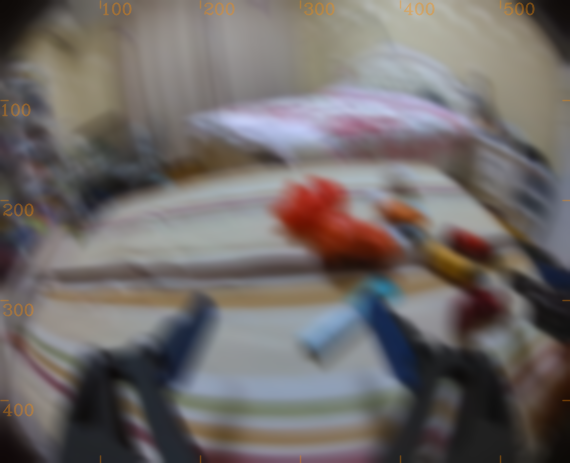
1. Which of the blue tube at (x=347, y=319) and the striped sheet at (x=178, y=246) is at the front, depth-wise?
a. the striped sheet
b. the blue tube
b
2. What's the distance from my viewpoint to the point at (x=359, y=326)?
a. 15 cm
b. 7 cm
a
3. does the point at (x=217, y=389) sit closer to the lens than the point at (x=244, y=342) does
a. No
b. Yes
b
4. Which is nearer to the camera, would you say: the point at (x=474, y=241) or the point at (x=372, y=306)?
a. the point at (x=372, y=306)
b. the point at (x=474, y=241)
a
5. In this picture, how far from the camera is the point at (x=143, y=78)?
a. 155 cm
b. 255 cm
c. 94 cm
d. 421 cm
a
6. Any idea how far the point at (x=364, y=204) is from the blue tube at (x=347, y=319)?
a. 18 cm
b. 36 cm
a
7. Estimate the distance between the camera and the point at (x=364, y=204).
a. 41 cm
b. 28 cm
b
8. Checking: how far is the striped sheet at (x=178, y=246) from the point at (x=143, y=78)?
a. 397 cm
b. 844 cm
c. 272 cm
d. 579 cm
c
